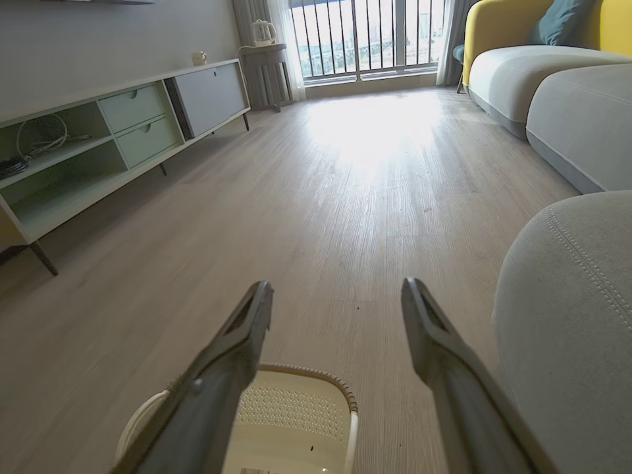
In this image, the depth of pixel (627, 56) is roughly 127 centimetres.
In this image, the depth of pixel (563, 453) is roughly 30 centimetres.
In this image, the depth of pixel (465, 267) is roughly 84 centimetres.
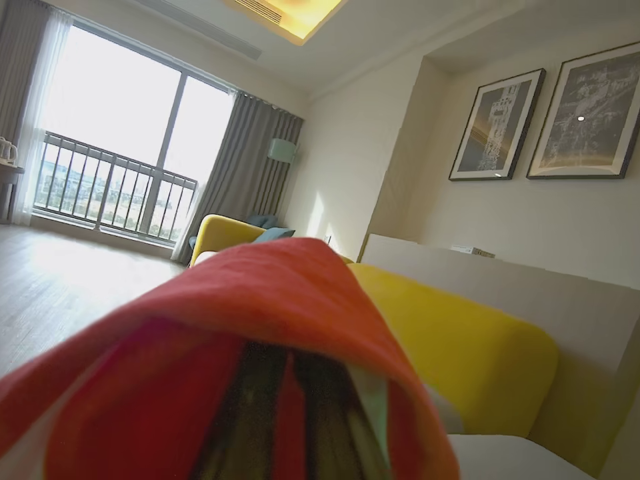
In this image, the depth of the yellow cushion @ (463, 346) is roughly 113 centimetres.
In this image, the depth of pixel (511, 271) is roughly 132 centimetres.
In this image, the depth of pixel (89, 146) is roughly 308 centimetres.
